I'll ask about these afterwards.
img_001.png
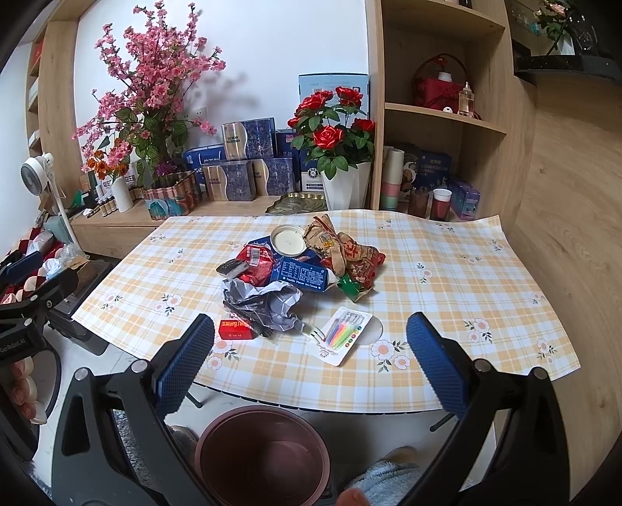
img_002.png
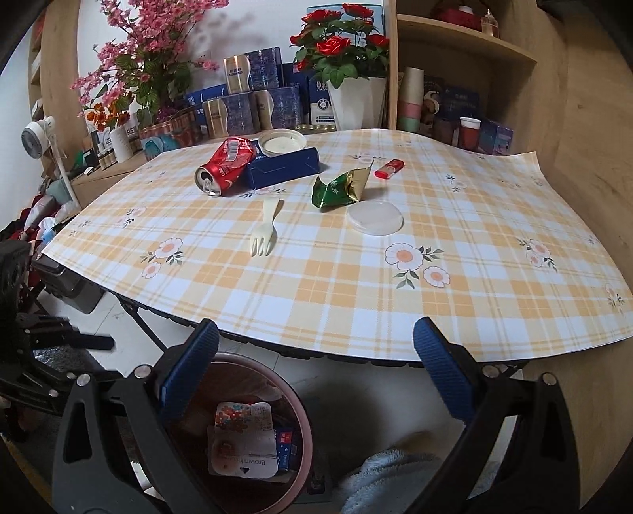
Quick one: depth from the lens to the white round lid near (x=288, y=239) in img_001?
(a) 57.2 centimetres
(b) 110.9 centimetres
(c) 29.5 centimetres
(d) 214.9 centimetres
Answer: (a)
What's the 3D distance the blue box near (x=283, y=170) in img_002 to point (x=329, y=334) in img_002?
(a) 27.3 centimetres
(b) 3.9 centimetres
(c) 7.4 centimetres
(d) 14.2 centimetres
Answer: (a)
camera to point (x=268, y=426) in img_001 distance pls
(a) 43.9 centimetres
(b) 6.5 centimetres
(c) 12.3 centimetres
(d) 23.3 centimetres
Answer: (a)
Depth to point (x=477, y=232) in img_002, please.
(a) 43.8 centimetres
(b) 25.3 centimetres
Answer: (b)
